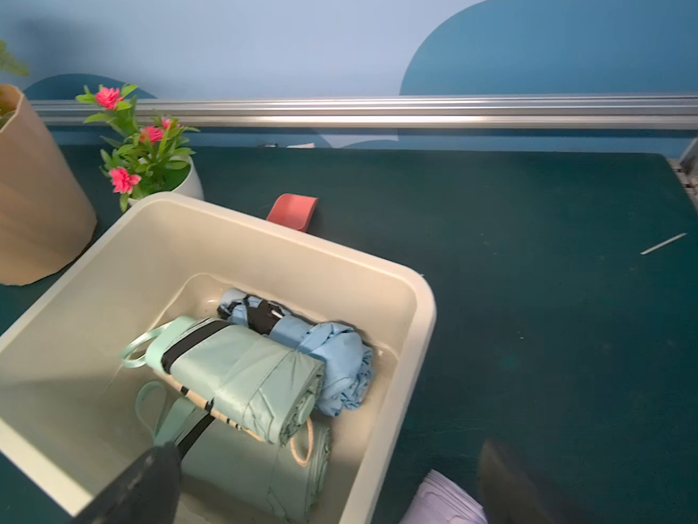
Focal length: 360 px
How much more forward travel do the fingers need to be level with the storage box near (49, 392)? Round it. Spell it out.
seventeen centimetres
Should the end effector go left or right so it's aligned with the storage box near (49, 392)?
left
